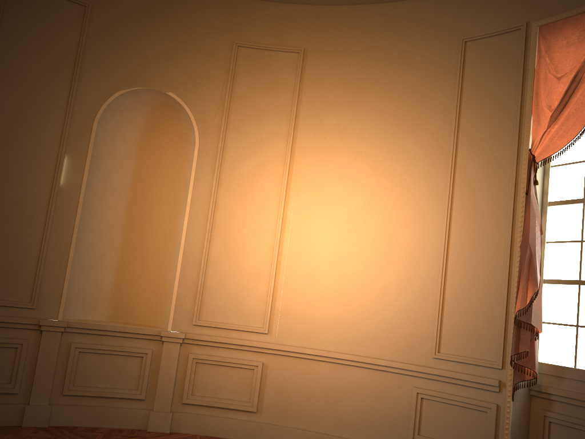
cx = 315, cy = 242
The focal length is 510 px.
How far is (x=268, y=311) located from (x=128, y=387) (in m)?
1.42

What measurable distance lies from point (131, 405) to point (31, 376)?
87cm

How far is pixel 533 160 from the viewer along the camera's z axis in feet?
12.9

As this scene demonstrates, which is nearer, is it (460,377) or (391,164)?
(460,377)

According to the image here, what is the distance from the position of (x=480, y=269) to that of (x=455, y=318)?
44 centimetres

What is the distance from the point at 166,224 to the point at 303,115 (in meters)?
1.75

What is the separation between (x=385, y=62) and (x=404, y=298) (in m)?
2.24

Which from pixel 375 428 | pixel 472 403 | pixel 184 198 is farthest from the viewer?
pixel 184 198

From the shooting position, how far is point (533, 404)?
3885 mm

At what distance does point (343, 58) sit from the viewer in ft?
16.3

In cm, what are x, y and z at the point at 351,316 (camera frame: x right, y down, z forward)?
(32, 67, 456)

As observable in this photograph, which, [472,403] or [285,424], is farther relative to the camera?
[285,424]

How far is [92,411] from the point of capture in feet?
14.6

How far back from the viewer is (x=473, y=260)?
413cm

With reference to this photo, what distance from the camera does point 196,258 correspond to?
189 inches

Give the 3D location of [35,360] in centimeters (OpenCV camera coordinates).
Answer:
(-240, 100, 433)

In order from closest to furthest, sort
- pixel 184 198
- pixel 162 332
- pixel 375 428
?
1. pixel 375 428
2. pixel 162 332
3. pixel 184 198

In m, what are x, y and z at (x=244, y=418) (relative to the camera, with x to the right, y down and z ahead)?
(-0.65, 1.60, 4.63)

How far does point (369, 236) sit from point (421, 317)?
86 cm

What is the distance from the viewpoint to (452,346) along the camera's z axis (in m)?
4.12

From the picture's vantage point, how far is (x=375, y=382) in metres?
4.39

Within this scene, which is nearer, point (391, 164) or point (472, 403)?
point (472, 403)

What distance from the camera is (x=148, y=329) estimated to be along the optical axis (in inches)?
182
